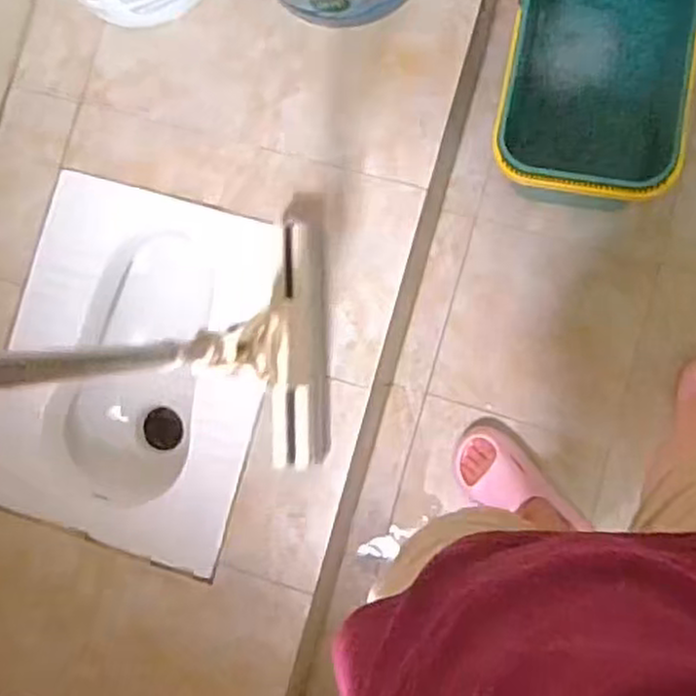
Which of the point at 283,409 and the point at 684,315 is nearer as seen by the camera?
the point at 283,409

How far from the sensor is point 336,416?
105.8 cm

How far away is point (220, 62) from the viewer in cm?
111.5

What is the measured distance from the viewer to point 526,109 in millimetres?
1128

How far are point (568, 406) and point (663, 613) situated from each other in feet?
2.706

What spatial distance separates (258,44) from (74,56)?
0.911 ft

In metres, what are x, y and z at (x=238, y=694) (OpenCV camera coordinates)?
(-0.145, 0.467, 1.067)

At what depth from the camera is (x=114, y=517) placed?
1.101m

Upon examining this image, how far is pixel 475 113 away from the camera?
45.57 inches

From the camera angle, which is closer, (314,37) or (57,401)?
(314,37)

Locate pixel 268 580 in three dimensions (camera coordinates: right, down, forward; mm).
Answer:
(-107, 316, 1062)

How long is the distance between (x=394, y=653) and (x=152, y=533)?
74.3 centimetres

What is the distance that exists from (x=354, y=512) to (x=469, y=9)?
78.2 cm

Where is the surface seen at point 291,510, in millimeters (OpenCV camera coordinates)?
(-74, 219, 1048)

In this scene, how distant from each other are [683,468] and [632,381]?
540 millimetres

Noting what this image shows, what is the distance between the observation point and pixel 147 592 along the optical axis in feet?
3.583

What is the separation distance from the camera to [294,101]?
1089mm

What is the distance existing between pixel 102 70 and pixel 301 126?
31.7cm

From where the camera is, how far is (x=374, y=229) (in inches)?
41.35

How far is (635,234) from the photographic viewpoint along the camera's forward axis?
3.621 ft
